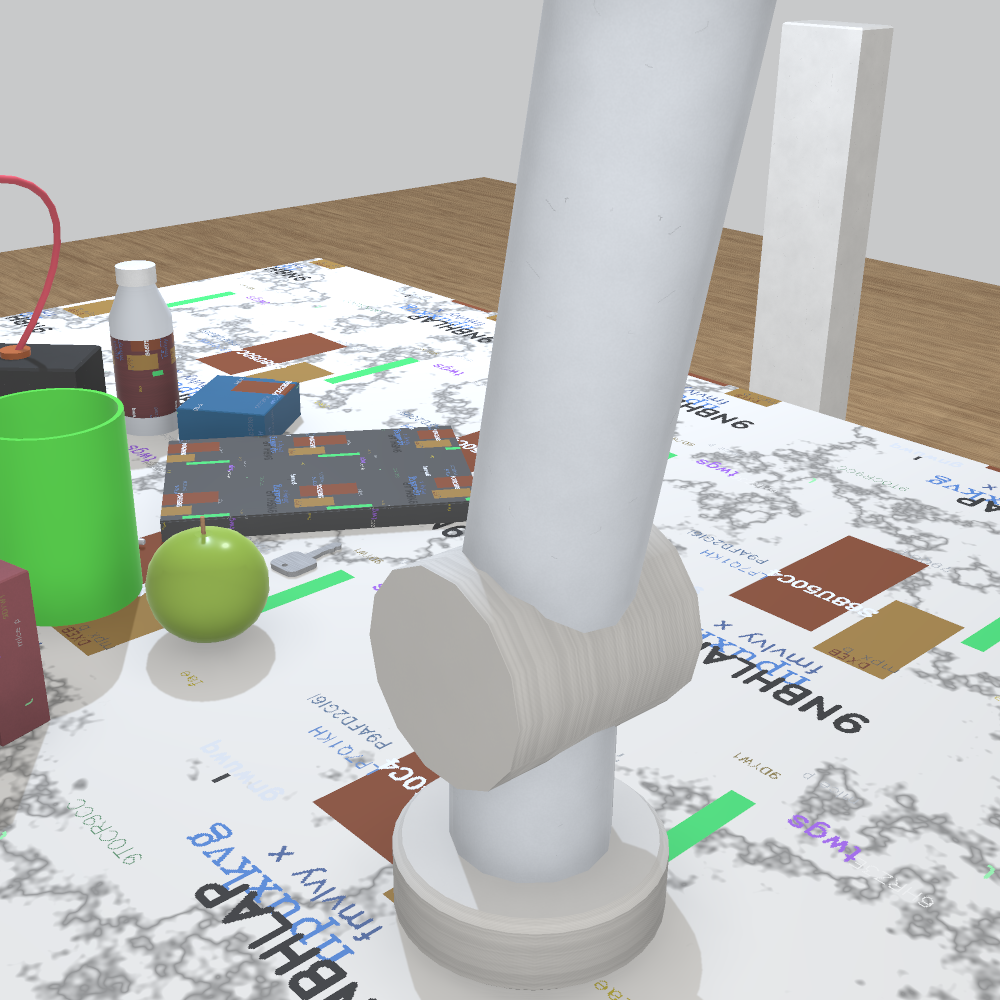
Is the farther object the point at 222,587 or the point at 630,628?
the point at 222,587

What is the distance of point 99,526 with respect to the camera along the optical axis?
2.489 ft

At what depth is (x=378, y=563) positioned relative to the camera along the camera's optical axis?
847 mm

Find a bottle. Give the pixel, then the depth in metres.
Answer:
(143, 351), 1.019 metres

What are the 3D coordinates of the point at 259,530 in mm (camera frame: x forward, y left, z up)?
(881, 159, -20)

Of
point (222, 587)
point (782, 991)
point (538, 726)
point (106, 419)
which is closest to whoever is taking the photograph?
point (538, 726)

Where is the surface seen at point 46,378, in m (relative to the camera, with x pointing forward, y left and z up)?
(1.043, 0.355, 0.095)

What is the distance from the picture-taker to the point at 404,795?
62.5 centimetres

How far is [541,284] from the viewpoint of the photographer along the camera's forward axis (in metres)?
0.408

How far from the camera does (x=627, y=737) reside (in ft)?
2.203

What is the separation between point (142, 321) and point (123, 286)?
30mm

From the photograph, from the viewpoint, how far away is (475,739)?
0.475 m

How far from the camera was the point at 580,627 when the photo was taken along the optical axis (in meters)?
0.469

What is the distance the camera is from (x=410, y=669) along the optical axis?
497 mm

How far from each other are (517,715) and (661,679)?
0.246ft

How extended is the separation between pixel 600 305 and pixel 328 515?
51.0 centimetres

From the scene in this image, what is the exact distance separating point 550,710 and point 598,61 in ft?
0.707

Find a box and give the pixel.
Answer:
(239, 408)

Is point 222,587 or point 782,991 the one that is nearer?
point 782,991
